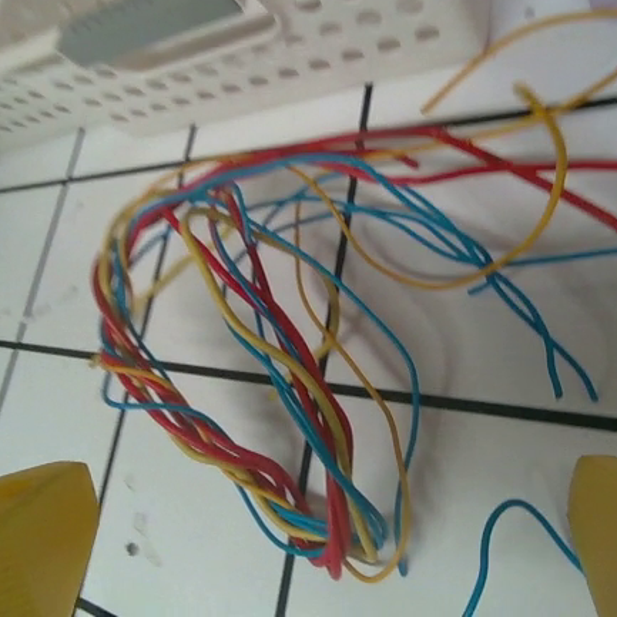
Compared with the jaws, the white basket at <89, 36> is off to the left.
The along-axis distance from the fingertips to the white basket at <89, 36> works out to 0.148 meters.
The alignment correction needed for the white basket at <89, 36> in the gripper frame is 0.084 meters to the left and 0.062 meters up.
